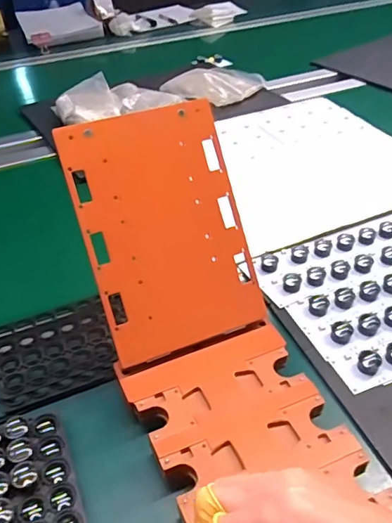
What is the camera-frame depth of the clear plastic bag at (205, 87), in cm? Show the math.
Opposite edges: (166, 81), (256, 92)
True size parallel to the image plane ≈ 19.6 cm
Apparent size = sqrt((256 - 166)^2 + (92 - 81)^2) = 91 px
Focal length ≈ 490 px
Depth = focal length * true size / apparent size = 490 * 19.6 / 91 = 105.5 cm
